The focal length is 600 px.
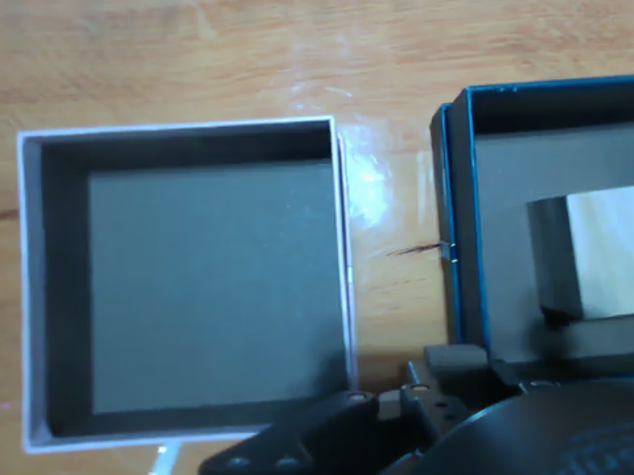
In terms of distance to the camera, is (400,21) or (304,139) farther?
(400,21)

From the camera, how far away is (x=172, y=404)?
0.345m

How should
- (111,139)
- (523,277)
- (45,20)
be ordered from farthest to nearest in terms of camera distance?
(45,20), (523,277), (111,139)

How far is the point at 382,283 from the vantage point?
1.151 ft

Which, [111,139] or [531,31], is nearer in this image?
[111,139]

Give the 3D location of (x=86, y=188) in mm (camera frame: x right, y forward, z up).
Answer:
(-129, 347, 28)

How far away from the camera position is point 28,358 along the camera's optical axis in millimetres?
276

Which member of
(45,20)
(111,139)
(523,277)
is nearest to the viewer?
(111,139)

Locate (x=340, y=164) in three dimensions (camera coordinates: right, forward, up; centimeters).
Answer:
(1.2, 29.7, 3.6)

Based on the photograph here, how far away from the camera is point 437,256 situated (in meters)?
0.350

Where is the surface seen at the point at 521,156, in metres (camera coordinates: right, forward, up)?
(0.119, 0.344, 0.048)

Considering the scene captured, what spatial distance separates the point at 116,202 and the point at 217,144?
0.262ft

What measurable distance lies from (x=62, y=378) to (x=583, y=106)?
0.305 m

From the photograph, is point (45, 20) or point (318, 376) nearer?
point (318, 376)

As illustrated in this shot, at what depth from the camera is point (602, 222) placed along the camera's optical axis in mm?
278

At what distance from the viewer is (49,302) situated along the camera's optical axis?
0.297m

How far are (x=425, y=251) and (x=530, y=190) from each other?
0.070 m

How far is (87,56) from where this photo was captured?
1.190ft

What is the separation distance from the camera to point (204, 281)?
13.69 inches

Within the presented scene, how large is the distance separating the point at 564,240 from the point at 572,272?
0.053ft

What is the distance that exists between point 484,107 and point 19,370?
297 mm

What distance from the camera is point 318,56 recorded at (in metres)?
0.357

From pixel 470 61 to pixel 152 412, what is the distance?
0.895ft
